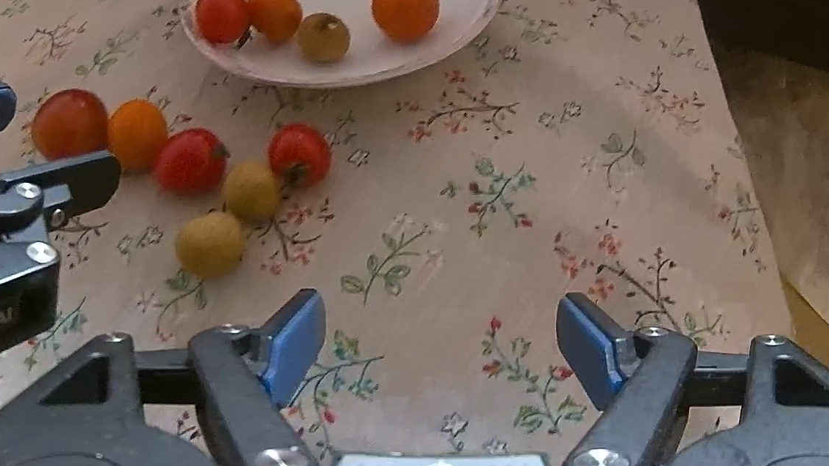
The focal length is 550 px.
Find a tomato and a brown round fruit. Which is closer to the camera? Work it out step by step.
Tomato: at (298, 151), depth ≈ 23.0 cm
Brown round fruit: at (323, 38), depth ≈ 26.4 cm
Comparison: 23.0 < 26.4
Answer: tomato
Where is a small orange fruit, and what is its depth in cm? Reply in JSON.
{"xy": [404, 5], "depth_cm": 27.0}
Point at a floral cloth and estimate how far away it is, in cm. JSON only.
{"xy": [566, 153], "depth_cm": 26.3}
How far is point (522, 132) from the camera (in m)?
0.269
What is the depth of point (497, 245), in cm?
23.4
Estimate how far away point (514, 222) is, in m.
0.239
